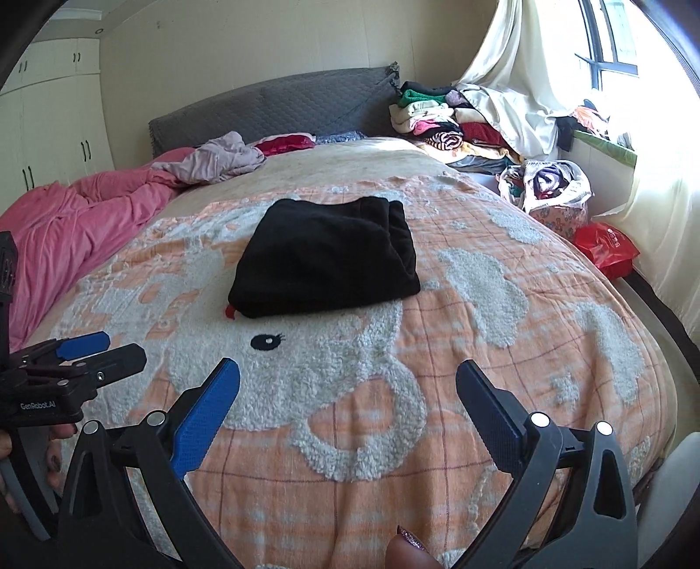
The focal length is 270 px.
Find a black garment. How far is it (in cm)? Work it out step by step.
Location: (309, 258)
Edges: (240, 261), (412, 244)
Span in the image = √((412 - 240)² + (261 - 244)²) = 173 px
Real span ≈ 19.3 cm
Distance from the camera = focal length · real span / span in the image = 270 · 19.3 / 173 = 30.1 cm
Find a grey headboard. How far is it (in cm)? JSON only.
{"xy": [322, 103], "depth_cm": 168.6}
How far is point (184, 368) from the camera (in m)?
0.215
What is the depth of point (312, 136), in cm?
167.7
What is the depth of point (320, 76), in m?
1.626
